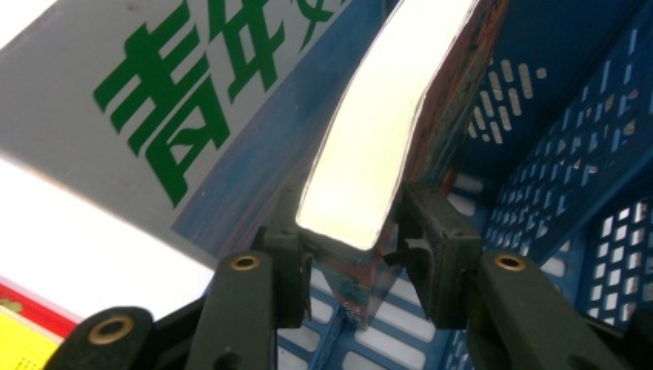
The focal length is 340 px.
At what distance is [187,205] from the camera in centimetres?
13.0

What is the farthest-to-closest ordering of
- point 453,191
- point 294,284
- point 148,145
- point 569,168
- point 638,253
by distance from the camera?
point 453,191, point 638,253, point 569,168, point 148,145, point 294,284

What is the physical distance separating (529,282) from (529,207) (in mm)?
160

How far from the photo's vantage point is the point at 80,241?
341mm

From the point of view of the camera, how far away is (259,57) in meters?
0.134

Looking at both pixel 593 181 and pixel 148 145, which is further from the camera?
pixel 593 181

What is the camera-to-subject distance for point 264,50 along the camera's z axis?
13.5 cm

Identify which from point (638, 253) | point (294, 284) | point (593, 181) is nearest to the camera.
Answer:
point (294, 284)

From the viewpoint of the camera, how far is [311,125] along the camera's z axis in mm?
193

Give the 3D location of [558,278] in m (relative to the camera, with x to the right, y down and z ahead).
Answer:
(0.195, 0.078, 0.278)

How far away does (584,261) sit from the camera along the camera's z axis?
0.278 metres

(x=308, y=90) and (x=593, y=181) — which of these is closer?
(x=593, y=181)

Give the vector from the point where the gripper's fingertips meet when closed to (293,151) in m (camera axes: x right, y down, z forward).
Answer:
(-0.027, -0.025, 0.075)

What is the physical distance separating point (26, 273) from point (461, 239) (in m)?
0.426

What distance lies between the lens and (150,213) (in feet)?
0.376

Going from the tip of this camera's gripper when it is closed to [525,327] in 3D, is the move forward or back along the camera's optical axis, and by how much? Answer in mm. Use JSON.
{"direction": "back", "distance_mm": 60}

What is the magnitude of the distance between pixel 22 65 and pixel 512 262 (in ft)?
0.365

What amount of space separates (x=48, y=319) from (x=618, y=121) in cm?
43.1

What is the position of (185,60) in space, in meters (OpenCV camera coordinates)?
(-0.044, -0.039, 0.105)

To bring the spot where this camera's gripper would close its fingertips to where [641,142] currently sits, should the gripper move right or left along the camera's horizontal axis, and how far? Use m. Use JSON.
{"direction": "right", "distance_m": 0.097}

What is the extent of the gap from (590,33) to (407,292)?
216mm

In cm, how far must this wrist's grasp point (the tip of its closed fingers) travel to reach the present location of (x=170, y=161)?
6.4

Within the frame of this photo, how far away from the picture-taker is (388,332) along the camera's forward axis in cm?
27.5

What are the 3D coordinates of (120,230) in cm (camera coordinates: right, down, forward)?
(-21.1, 4.7, 34.3)

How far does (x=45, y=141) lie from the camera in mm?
78

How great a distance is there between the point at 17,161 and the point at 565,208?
7.62 inches
